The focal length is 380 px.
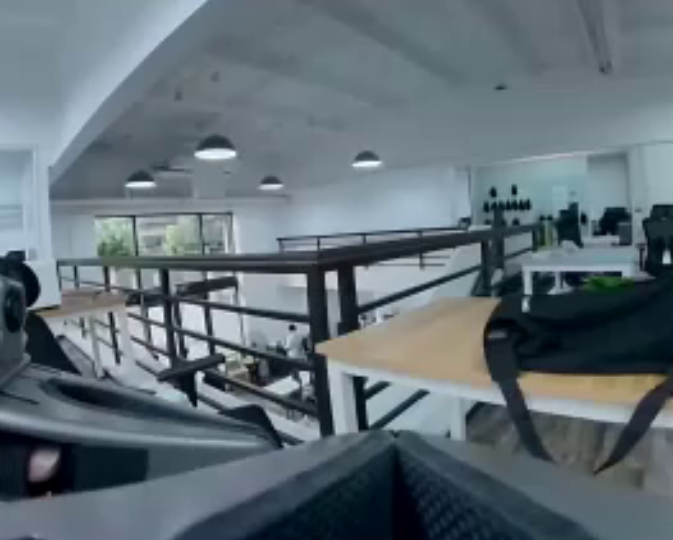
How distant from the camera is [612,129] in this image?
4938 millimetres

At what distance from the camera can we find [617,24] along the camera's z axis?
11.425 ft

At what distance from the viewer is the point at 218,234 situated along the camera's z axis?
6.842 metres

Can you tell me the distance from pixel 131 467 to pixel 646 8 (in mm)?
5514

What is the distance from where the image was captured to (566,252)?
9.404ft

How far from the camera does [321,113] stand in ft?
20.816

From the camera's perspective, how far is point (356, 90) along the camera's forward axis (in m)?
6.018

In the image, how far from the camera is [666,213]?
318.2 cm

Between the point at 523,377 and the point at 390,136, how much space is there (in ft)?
22.643

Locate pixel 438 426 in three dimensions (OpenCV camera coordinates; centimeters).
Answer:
(46.8, 74.5, 172.0)

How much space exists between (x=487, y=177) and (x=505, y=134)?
0.877 metres

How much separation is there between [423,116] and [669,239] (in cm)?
492.4

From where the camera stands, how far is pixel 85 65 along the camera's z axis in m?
2.993

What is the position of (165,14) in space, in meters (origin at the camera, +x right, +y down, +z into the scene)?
(-0.968, -1.360, 1.802)

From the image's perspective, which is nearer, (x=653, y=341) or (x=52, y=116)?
(x=653, y=341)

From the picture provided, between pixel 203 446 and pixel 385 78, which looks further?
pixel 385 78

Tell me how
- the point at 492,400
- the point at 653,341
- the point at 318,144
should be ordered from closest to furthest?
1. the point at 653,341
2. the point at 492,400
3. the point at 318,144

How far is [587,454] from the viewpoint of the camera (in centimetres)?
144.2

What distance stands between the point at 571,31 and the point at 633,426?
5436 millimetres

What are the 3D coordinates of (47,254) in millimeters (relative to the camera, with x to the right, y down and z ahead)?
(-3624, -150, 4362)

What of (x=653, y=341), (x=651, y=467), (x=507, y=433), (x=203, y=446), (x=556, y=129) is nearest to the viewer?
(x=203, y=446)

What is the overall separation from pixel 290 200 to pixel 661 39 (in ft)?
20.846
